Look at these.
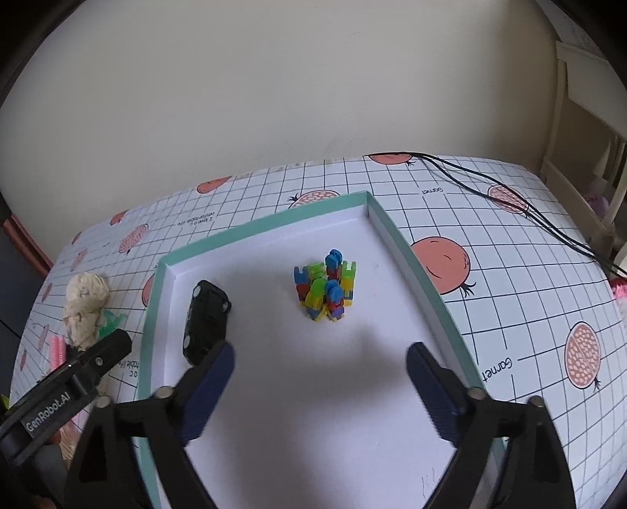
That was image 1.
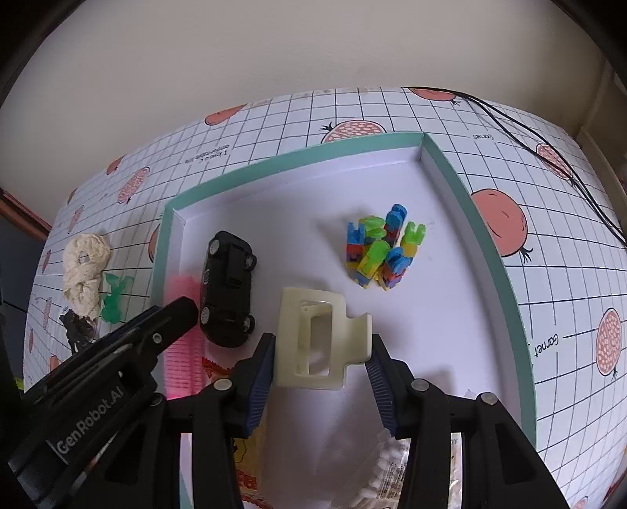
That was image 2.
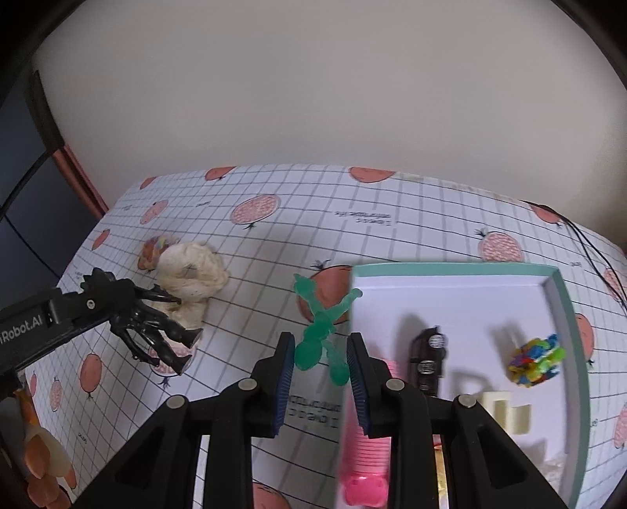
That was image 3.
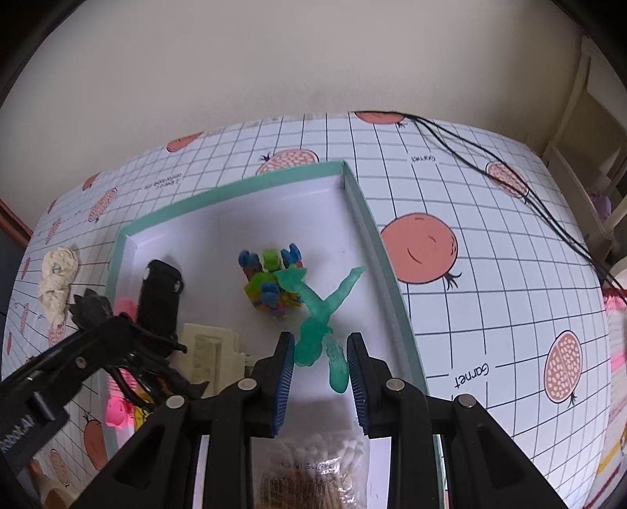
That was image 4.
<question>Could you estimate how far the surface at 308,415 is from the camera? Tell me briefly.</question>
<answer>Maybe 13.1 cm.</answer>
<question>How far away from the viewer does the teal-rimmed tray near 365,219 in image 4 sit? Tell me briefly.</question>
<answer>Looks like 16.6 cm.</answer>
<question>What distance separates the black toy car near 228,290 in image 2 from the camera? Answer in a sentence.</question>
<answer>That's 14.1 cm.</answer>
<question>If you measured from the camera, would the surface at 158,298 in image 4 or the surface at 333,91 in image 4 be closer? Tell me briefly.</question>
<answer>The surface at 158,298 in image 4.</answer>
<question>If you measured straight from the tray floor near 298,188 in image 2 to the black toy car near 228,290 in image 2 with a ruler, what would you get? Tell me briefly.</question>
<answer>Estimated: 10.0 cm.</answer>
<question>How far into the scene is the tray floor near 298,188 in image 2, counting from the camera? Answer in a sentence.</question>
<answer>The tray floor near 298,188 in image 2 sits about 18.7 cm away.</answer>
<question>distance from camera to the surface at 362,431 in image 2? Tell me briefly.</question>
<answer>Looks like 11.9 cm.</answer>
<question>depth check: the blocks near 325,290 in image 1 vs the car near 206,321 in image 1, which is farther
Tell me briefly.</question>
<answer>the car</answer>
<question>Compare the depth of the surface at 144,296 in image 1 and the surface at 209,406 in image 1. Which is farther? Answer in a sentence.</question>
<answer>That would be the surface at 144,296 in image 1.</answer>
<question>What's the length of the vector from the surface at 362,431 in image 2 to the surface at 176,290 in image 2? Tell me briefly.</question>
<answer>15.3 cm</answer>
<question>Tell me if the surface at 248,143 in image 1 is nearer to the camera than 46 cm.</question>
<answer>Yes.</answer>
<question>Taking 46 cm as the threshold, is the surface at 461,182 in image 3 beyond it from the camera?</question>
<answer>No.</answer>
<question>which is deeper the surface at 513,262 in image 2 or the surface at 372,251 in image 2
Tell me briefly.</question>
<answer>the surface at 513,262 in image 2</answer>
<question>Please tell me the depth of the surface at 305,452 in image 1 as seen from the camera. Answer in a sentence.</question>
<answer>The depth is 12.4 cm.</answer>
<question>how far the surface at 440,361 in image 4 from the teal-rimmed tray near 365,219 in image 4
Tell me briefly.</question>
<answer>Close to 11.2 cm.</answer>
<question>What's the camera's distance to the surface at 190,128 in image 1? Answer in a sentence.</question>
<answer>The surface at 190,128 in image 1 sits about 33.2 cm away.</answer>
